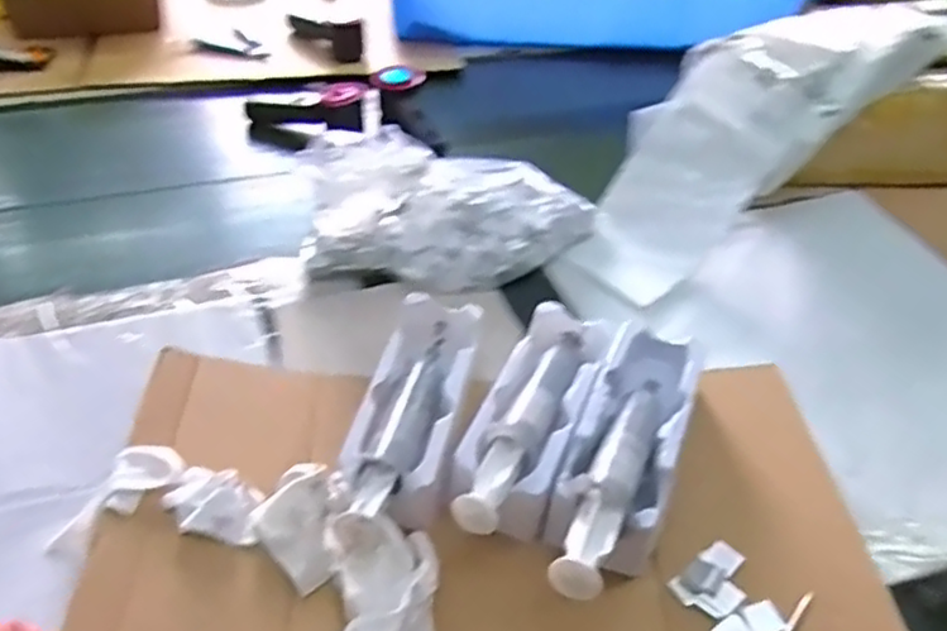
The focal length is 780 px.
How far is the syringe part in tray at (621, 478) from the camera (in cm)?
55.0
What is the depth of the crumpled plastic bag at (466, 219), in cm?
76.0
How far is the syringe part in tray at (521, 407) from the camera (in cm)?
58.4
